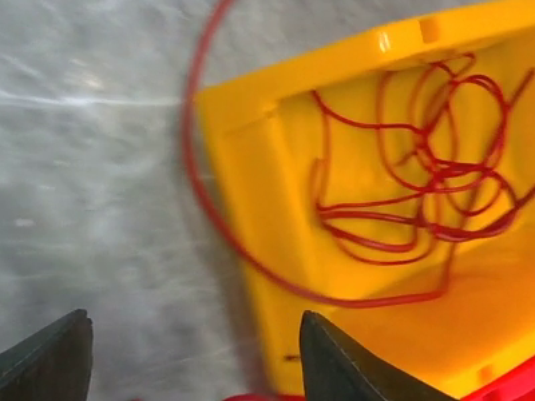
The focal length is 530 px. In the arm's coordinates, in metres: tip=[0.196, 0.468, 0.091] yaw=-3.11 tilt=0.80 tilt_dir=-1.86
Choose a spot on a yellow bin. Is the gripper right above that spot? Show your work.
Yellow bin: pixel (528, 285)
Where the gripper would land: (148, 284)
Gap right in the image ~ 0.151 m
Gap up in the image ~ -0.001 m
Image right, in the arm's axes = (cos(yaw), sin(yaw)) = (cos(-3.11), sin(-3.11)) = (-1.000, -0.032)
Image up, in the arm's axes = (-sin(yaw), cos(yaw)) = (0.032, -1.000)
Move = gap right * image right + gap up * image up = 0.151 * (-1.000, -0.032) + (-0.001) * (0.032, -1.000) = (-0.151, -0.004) m
Target = tip + move = (0.196, 0.468) + (-0.151, -0.004) = (0.045, 0.464) m
Distance to move = sqrt((-0.151)**2 + (-0.004)**2) = 0.151 m
Lined up (within 0.02 m)? 0.151 >= 0.02, so no
